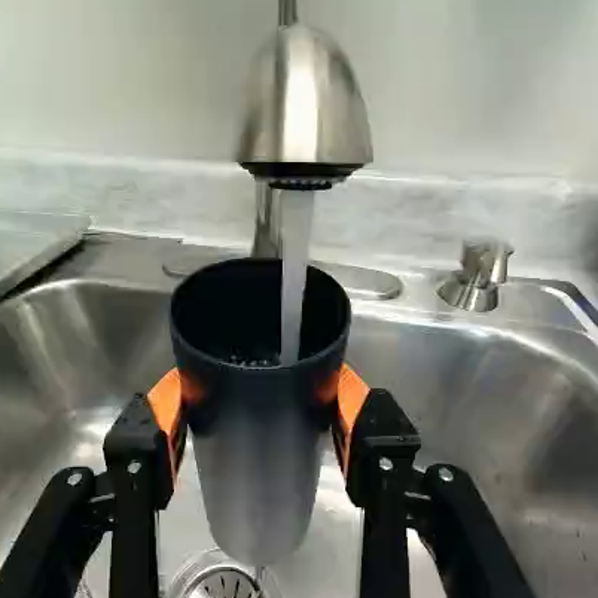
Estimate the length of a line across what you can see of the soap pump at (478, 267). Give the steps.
Actual size ≈ 6.7 cm
Endpoints: (463, 308), (489, 239)
Size in pixels = sqrt((489 - 463)^2 + (308 - 239)^2) = 74 px
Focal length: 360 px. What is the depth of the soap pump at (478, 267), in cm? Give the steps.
Depth = focal length * actual size / size in pixels = 360 * 6.7 / 74 = 32.6 cm
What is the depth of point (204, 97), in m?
0.40
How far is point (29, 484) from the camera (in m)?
0.39
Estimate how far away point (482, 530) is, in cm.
10.1
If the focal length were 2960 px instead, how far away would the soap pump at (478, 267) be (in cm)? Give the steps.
Depth = focal length * actual size / size in pixels = 2960 * 6.7 / 74 = 268.0 cm
